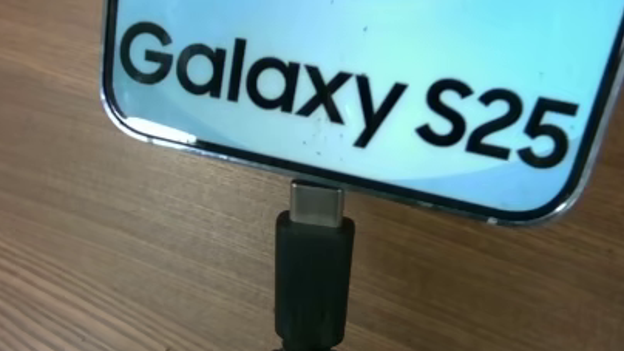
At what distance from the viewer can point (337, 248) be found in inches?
3.37

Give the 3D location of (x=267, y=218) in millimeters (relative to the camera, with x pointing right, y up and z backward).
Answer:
(-28, -27, -315)

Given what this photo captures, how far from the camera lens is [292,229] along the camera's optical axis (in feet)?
0.28

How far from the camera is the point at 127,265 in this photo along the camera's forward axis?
0.33 metres

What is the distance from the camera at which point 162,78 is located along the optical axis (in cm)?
7.5

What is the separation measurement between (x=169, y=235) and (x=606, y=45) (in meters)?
0.30

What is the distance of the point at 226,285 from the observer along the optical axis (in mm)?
312

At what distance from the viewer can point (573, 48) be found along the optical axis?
6.4cm

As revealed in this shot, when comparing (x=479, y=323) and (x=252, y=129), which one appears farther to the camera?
(x=479, y=323)

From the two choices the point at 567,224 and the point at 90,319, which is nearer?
the point at 567,224

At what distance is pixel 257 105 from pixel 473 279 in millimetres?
237

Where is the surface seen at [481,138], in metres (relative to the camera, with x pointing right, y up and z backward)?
(0.023, 0.005, -0.068)

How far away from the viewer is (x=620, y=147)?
0.28 meters

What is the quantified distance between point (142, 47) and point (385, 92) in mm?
37

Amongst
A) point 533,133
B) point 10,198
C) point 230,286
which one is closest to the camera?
point 533,133

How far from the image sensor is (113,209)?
34.5cm

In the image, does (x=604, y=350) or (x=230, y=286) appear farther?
(x=230, y=286)

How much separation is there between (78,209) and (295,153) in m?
0.32

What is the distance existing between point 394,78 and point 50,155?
1.192 feet

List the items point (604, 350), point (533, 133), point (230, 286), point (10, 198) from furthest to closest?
point (10, 198), point (230, 286), point (604, 350), point (533, 133)

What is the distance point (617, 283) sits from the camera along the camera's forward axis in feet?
0.85

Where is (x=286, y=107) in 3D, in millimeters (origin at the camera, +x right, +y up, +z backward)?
(-4, 10, -73)

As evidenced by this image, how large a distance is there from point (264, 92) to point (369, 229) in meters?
0.23
